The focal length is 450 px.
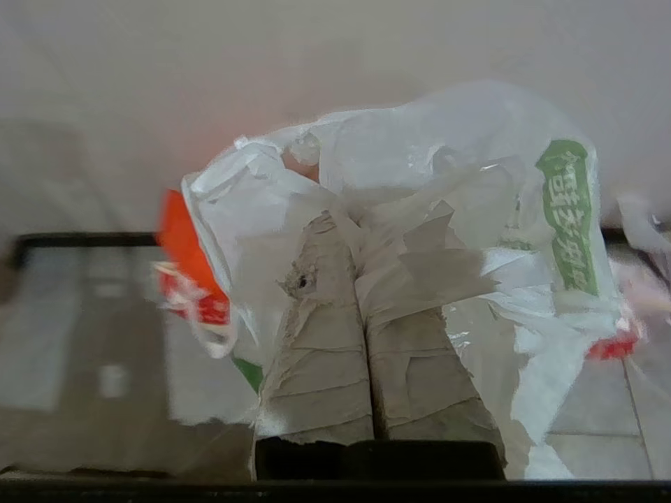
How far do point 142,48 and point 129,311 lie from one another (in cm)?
55.3

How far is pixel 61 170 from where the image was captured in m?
0.740

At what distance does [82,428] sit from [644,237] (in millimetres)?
1046

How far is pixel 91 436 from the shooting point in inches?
31.12

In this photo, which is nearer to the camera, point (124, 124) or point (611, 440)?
point (124, 124)

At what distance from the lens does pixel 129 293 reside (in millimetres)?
912

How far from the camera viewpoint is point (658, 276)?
85.3 cm

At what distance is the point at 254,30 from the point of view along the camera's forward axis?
501 mm

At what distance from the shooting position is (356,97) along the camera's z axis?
0.591m

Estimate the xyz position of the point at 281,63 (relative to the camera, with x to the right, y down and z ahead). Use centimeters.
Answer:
(-6.6, -22.6, 54.3)

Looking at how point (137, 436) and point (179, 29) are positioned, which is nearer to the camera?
point (179, 29)

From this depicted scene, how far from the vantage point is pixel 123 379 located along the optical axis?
0.833 metres

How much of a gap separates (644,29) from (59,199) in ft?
3.032

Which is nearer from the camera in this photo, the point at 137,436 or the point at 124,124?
the point at 124,124

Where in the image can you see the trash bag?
[423, 161]

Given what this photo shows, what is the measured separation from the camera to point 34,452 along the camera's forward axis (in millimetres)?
781

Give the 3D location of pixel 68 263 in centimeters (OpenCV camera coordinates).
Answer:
(-58.1, 2.5, 94.9)

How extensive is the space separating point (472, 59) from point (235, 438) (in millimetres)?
690
